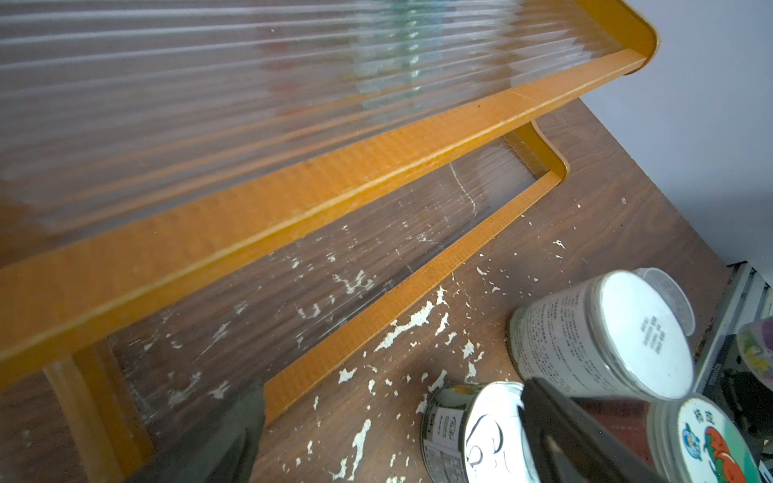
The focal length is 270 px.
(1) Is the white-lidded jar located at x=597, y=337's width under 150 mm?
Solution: yes
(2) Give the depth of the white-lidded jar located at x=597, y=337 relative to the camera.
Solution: approx. 189 mm
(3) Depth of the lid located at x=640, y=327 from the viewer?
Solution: approx. 192 mm
